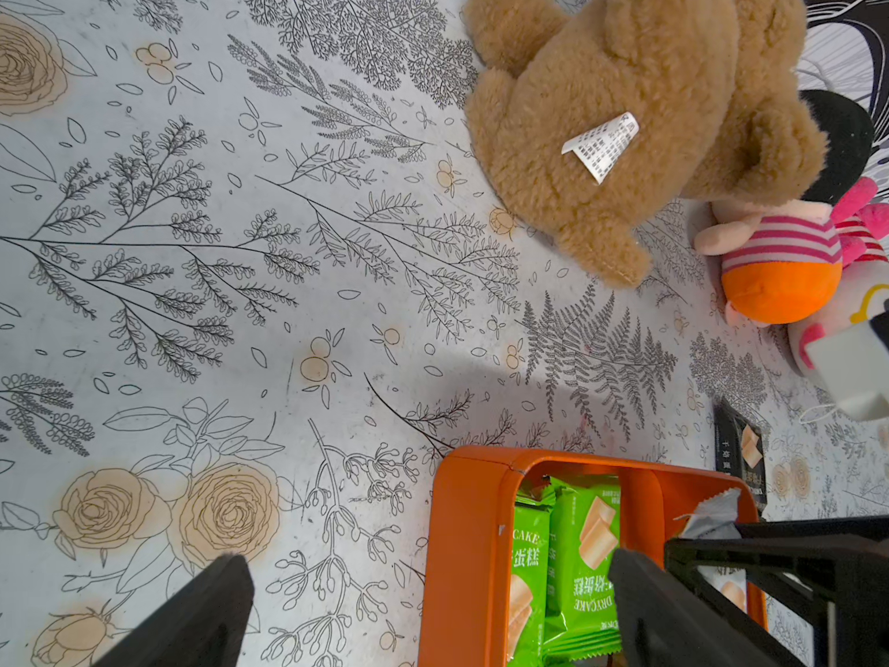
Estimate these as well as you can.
[request] Are my fingertips within 0.5 metres of the brown teddy bear at (641, 56)? Reply YES or NO.
[reply] YES
[request] Estimate the distance from the fingertips to the black packet. [meters]
[reply] 0.327 metres
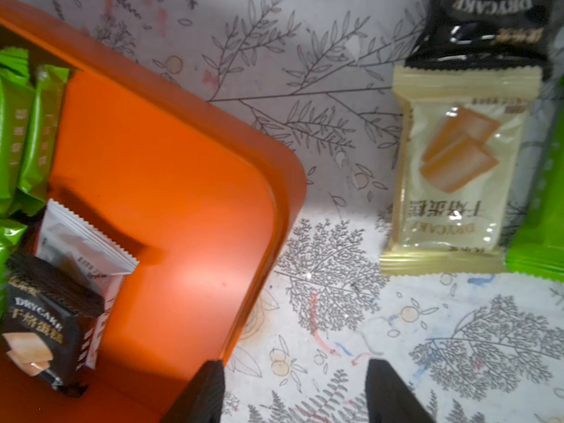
[request] Are my fingertips within 0.086 metres of the glossy cream packet at (463, 108)? Reply YES or NO.
[reply] NO
[request] Estimate the distance from the fingertips to the black packet at (487, 28). [meters]
[reply] 0.135 metres
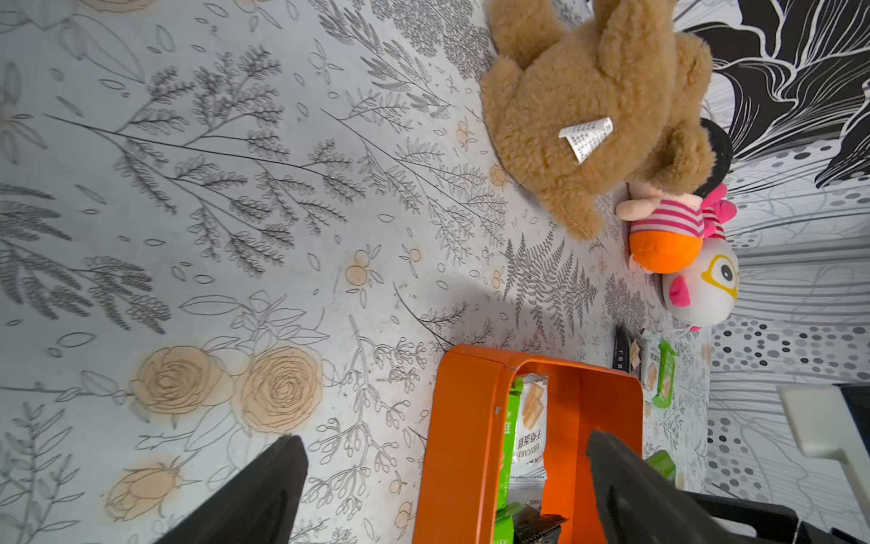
[request] Are my fingertips within 0.13 metres of the white packet at (530, 439)? Reply YES or NO.
[reply] NO
[request] Estimate the distance from the fingertips to the brown teddy bear at (563, 78). [meters]
[reply] 0.213 metres
